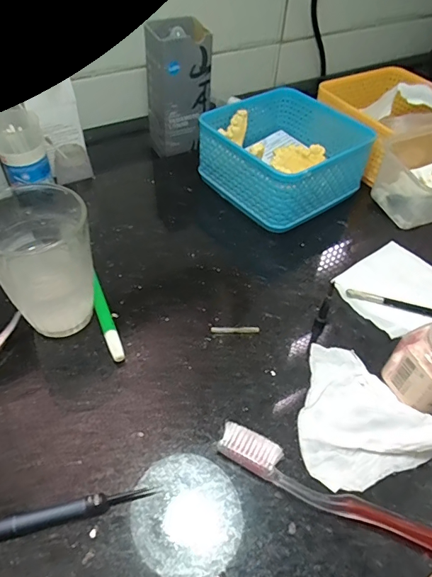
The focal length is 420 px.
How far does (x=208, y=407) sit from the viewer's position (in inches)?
10.93

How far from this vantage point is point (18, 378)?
0.286m

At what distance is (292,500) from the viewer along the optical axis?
242mm

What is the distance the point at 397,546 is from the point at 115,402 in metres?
0.182

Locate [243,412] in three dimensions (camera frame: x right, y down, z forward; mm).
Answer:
(18, 81, 277)

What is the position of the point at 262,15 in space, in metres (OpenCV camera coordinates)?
(0.065, -0.382, 0.595)

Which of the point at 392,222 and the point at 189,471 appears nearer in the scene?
the point at 189,471

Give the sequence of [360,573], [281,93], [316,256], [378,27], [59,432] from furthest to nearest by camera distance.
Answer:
[378,27] → [281,93] → [316,256] → [59,432] → [360,573]

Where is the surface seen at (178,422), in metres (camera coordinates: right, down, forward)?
(-0.024, 0.085, 0.270)

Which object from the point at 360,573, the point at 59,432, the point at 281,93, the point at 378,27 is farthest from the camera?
the point at 378,27

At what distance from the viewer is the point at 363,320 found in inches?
12.87

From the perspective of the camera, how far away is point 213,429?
0.878ft

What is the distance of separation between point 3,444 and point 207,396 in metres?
0.127

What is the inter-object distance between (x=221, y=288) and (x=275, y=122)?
24.4 centimetres

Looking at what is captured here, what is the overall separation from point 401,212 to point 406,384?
20.0 cm

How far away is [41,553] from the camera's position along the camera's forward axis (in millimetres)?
220

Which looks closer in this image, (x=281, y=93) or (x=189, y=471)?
(x=189, y=471)

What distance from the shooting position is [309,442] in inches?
10.36

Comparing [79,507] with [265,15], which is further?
[265,15]

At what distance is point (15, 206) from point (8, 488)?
172 millimetres

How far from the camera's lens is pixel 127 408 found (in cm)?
27.5

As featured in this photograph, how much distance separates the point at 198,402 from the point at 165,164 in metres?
0.291

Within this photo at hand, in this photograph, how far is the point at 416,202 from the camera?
0.419 meters
